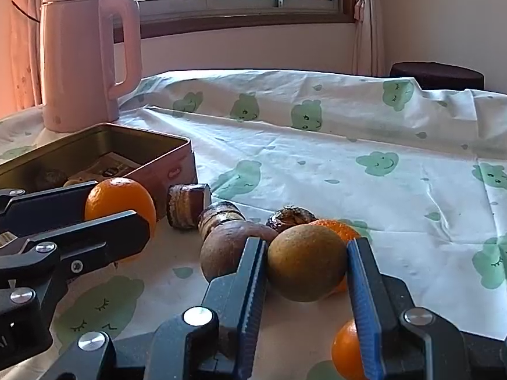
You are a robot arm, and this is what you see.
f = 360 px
> Would the lens need a shorter focus distance for the brownish-green round fruit at (223, 247) than for the dull brownish-yellow round fruit at (307, 260)?
A: no
B: yes
A
> A gripper starting at the camera moves straight at a fixed speed. Which of the brownish-green round fruit at (223, 247) or the dull brownish-yellow round fruit at (307, 260) takes less time to reach?
A: the brownish-green round fruit
B: the dull brownish-yellow round fruit
B
> If the brownish-green round fruit at (223, 247) were moved to the other side of the dull brownish-yellow round fruit at (307, 260), which way would it travel in the picture, left or right?
A: left
B: right
B
> Which direction, right or left in the image, do you nudge the brownish-green round fruit at (223, 247) to move it nearer the dull brownish-yellow round fruit at (307, 260)?
A: right
B: left
A
